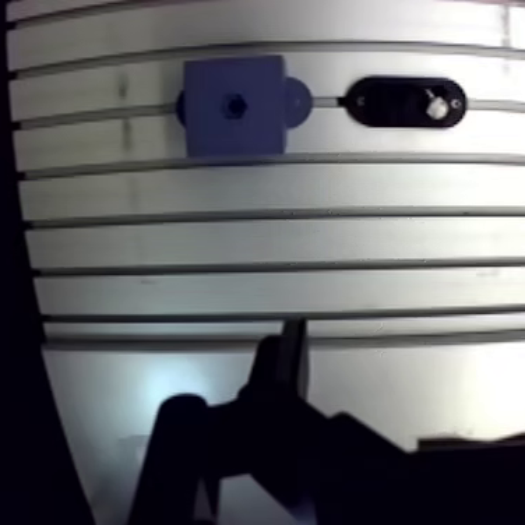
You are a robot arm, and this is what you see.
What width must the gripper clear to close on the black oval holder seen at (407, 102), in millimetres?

About 45mm.

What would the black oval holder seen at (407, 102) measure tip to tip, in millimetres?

About 112mm.

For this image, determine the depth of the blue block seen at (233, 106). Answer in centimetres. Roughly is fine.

About 39cm.

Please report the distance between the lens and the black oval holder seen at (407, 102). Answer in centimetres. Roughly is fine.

About 44cm.

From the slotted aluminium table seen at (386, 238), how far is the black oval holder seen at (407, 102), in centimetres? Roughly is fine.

About 13cm.

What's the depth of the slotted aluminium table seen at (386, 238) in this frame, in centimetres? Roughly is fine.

About 49cm.

